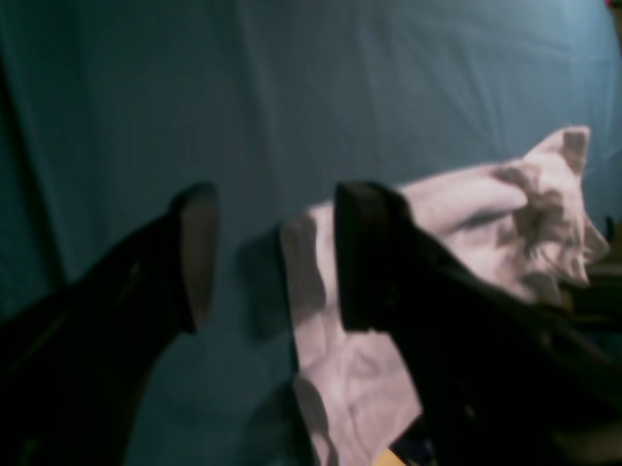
What's the distance from my viewpoint to the T-shirt located at (482, 213) (centimeters)? Round it.
=> Roughly 43 centimetres.
What's the distance from my viewpoint to the point at (392, 81) (centimeters)? Round it.
=> Roughly 37 centimetres.
What's the distance from my viewpoint to the point at (245, 395) (centimeters)? Round it.
=> Roughly 24 centimetres.
What's the distance from my viewpoint to the point at (183, 72) (centimeters)? Round it.
=> Roughly 23 centimetres.
What's the distance from my viewpoint to the point at (11, 205) (centimeters)? Round it.
=> Roughly 16 centimetres.
What's the distance from my viewpoint to the point at (188, 444) (centimeters)? Round it.
=> Roughly 21 centimetres.
Relative to the camera, is the point at (508, 203) farther off than the point at (296, 372)?
=> yes
What's the length of the vector from the point at (183, 72) to the T-shirt located at (482, 213) (centimeters)? Round it.
=> Best guess: 36 centimetres.
